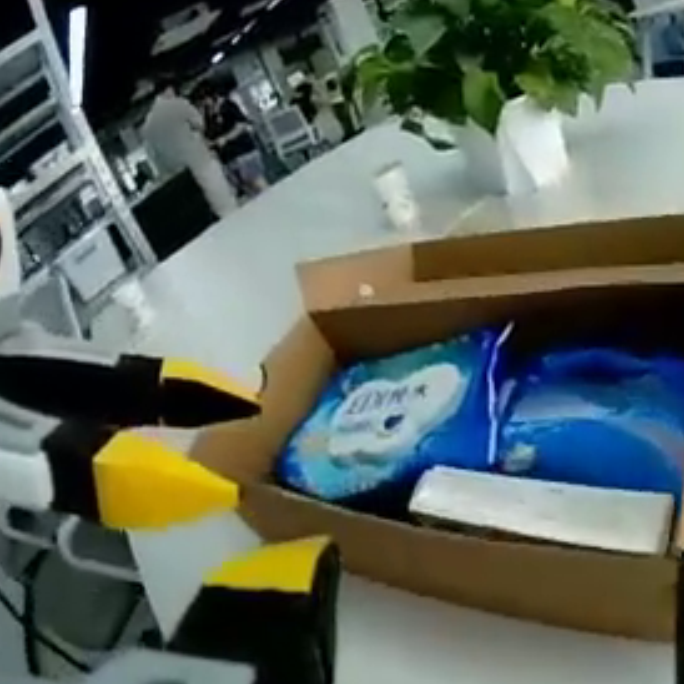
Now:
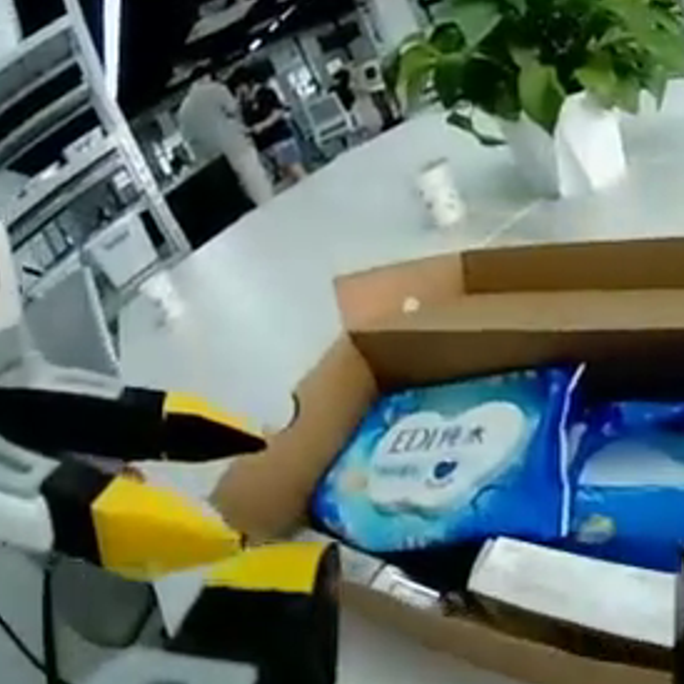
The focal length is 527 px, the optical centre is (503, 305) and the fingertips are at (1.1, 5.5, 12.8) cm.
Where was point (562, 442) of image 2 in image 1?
[490, 387]
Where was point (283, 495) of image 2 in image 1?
[252, 458]
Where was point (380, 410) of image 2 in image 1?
[338, 382]
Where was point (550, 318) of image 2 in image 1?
[484, 289]
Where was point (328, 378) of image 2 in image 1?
[291, 353]
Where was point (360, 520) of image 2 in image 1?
[320, 473]
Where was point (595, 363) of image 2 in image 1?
[521, 322]
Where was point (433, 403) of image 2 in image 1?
[383, 371]
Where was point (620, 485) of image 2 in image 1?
[540, 419]
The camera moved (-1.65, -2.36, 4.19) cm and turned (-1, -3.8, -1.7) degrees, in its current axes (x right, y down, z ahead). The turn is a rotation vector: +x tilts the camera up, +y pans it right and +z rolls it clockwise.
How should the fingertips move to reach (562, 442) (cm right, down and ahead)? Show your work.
In image 1: (490, 387)
Lens distortion: small
Without the rotation = (490, 387) rotated by (1, 3.8, 1.7) degrees = (523, 378)
Disparity in y = 378 - 442 = -64 px
Pixels from centre = 378 - 305 = 73 px
Depth = (focal length × move down - pixels from centre × move ahead) / disparity = (527 × (-2.36) - 73 × 4.19) / (-64) = (-1243.72 - 305.87) / (-64) = -1549.59 / (-64) = 24.2 cm
Right of the camera ≈ 2.8 cm
Down from the camera ≈ 6.5 cm
Offset = (right, down, depth) - fingertips = (2.8, 6.5, 24.2) - (1.1, 5.5, 12.8) = (1.7, 1.0, 11.4) cm
Would closing now pinch that exact spot? no
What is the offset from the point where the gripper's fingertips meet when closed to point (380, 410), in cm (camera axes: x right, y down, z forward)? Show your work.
In image 1: (338, 382)
Lens distortion: small
Without the rotation = (338, 382) rotated by (1, 3.8, 1.7) degrees = (374, 367)
Disparity in y = 367 - 410 = -43 px
Pixels from centre = 367 - 305 = 62 px
Depth = (focal length × move down - pixels from centre × move ahead) / disparity = (527 × (-2.36) - 62 × 4.19) / (-43) = (-1243.72 - 259.78) / (-43) = -1503.5 / (-43) = 35.0 cm
Right of the camera ≈ -8.4 cm
Down from the camera ≈ 7.2 cm
Offset = (right, down, depth) - fingertips = (-8.4, 7.2, 35.0) - (1.1, 5.5, 12.8) = (-9.5, 1.7, 22.2) cm
Would closing now pinch that exact spot? no
